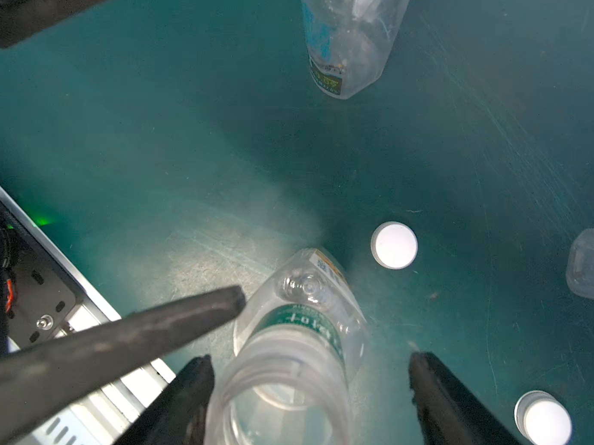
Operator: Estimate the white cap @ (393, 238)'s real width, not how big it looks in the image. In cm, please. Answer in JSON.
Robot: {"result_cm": 4.2}
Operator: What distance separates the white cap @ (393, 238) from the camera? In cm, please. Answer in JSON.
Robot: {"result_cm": 26.6}
